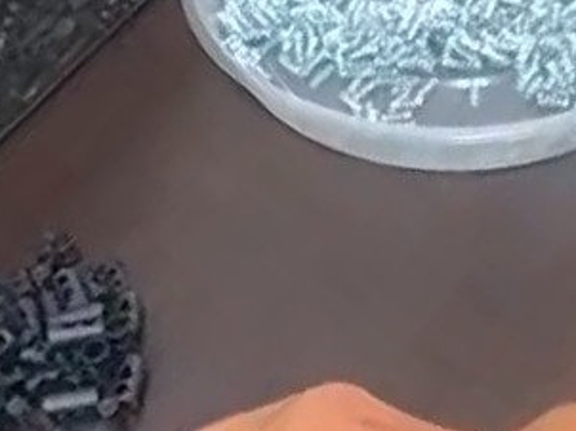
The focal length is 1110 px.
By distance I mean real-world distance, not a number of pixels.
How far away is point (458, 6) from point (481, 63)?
0.035 metres

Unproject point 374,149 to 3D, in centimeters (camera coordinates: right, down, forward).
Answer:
(3.4, -2.6, 43.1)

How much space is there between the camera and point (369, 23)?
489 mm

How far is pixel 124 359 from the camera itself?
15.17 inches

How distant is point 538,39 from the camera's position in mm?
469

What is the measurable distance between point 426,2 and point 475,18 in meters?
0.025

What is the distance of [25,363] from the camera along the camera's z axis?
391 millimetres

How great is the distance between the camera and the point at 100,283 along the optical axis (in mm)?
414

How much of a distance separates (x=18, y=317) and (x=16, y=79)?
11.7 cm

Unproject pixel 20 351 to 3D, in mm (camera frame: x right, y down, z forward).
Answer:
(-91, 46, 393)

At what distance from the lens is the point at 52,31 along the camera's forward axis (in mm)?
480

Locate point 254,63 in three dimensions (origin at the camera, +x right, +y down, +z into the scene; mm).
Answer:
(-15, -66, 484)

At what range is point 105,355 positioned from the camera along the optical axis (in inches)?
15.09

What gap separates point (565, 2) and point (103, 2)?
20.6cm

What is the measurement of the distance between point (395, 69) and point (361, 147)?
5.7 centimetres

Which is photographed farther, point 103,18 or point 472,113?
point 103,18

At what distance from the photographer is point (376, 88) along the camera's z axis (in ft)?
1.533

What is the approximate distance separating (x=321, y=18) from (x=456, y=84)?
0.072 metres

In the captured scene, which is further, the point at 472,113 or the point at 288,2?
the point at 288,2

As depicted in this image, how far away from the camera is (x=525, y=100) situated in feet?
1.480
